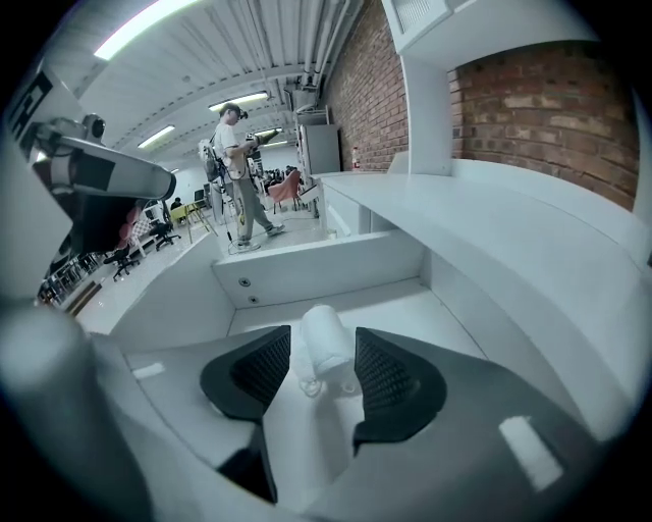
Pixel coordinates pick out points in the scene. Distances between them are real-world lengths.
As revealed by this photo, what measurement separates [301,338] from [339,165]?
104.65 inches

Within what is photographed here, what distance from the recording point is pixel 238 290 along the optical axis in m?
0.180

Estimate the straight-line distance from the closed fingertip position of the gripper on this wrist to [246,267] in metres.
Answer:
0.110

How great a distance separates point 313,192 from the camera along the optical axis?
185.3cm

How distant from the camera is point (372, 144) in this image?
4.239 feet

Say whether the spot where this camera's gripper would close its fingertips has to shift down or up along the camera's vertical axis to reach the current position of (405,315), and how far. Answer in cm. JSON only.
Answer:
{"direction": "down", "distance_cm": 2.0}

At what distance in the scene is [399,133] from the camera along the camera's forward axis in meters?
0.872

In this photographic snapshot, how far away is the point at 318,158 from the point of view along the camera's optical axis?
7.263 ft

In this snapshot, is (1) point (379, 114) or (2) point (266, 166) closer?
(1) point (379, 114)

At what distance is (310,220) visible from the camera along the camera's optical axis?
2640 millimetres

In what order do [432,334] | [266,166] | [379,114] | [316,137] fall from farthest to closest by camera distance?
[266,166] > [316,137] > [379,114] > [432,334]

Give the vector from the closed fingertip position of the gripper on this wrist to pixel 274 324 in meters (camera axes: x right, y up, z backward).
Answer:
(-0.055, -0.034, -0.066)

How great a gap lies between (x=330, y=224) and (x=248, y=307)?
0.362m

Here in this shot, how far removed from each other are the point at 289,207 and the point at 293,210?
0.279m

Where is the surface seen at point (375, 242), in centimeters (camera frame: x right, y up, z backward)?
(5.8, 1.3, -17.4)

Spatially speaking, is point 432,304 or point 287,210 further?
point 287,210

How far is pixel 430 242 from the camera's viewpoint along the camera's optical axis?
0.250ft

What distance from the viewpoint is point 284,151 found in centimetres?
431.9

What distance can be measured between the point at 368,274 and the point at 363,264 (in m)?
0.019

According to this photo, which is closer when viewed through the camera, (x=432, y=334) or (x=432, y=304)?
(x=432, y=334)

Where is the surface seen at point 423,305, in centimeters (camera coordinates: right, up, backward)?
(12.4, -6.6, -17.1)

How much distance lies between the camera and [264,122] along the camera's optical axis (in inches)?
146.94

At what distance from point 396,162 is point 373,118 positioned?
2.144ft

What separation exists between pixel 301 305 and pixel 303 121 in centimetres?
339.8

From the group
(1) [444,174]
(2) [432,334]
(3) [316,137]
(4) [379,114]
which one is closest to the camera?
(2) [432,334]

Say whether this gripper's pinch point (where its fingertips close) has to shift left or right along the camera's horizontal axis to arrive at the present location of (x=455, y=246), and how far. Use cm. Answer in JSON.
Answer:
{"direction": "right", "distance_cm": 6.9}

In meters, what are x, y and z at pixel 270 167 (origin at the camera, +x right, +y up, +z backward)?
(-1.783, 2.798, -4.500)
